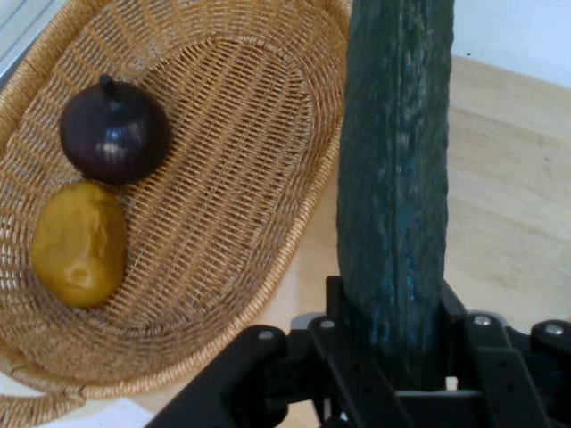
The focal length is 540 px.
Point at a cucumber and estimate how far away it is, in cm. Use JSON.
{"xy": [393, 182], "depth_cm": 14.6}
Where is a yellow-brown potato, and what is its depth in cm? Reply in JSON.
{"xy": [80, 236], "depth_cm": 38.6}
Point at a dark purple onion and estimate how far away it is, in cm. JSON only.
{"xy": [113, 125], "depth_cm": 39.4}
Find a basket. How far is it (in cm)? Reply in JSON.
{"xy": [244, 75], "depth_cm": 46.8}
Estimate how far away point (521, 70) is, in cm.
44.6
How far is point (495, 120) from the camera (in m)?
0.426
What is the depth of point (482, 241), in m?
0.393
